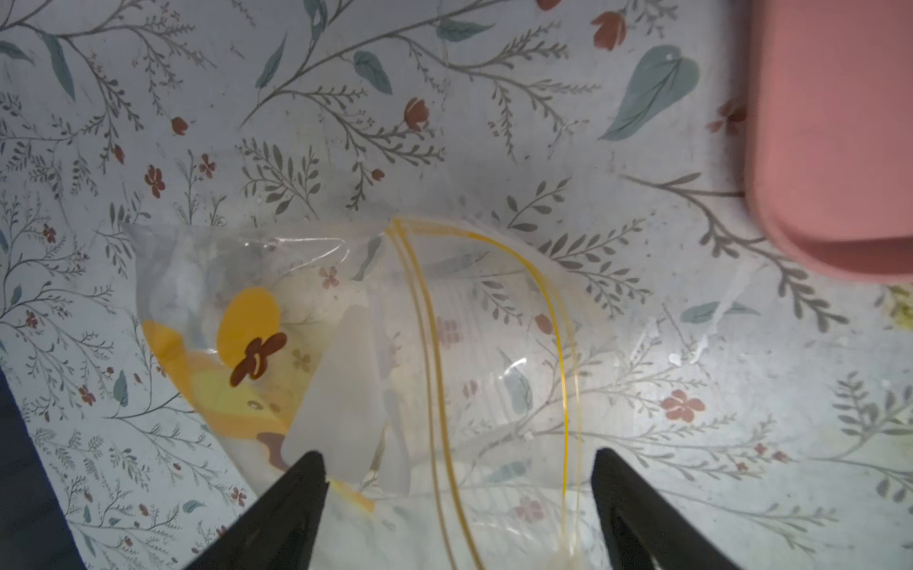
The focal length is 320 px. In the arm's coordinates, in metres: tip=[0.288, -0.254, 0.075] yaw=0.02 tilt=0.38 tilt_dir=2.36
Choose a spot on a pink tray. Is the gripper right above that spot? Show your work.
Pink tray: at (829, 176)
Where the gripper would land: (490, 371)
Offset right in the picture: about 0.108 m
Offset up in the picture: about 0.080 m
Picture right, in the arm's axes = (cos(yaw), sin(yaw)) = (cos(0.02), sin(0.02)) = (1.000, 0.020)
Picture up, in the arm's axes = (-sin(yaw), cos(yaw)) = (-0.020, 1.000)
Move = offset right * picture right + offset up * picture up = 0.108 * (1.000, 0.020) + 0.080 * (-0.020, 1.000) = (0.106, 0.082) m
New position = tip + move = (0.288, -0.254) + (0.106, 0.082) = (0.394, -0.172) m
Length of the move = sqrt(0.106^2 + 0.082^2) = 0.134 m
Lined up (within 0.02 m)? 0.134 >= 0.02, so no
